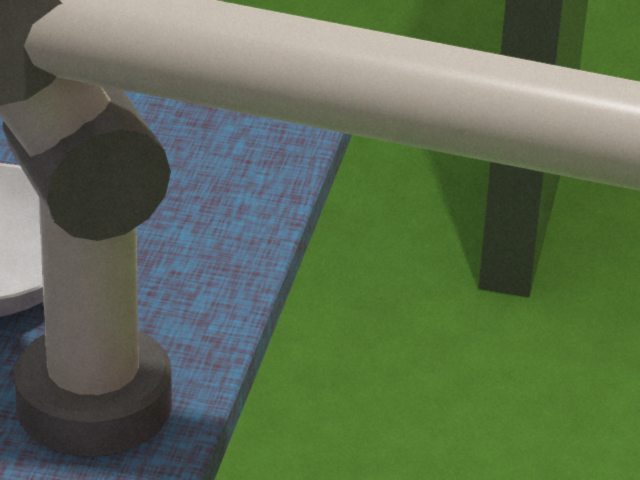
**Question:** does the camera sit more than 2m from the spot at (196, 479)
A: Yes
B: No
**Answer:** B

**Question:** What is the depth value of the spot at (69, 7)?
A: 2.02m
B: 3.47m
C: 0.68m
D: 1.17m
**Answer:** D

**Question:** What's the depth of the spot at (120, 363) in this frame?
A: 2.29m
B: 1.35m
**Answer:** B

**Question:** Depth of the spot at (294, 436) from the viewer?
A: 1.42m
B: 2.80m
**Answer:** B

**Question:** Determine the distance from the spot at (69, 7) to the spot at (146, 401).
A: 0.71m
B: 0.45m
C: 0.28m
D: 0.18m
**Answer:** C

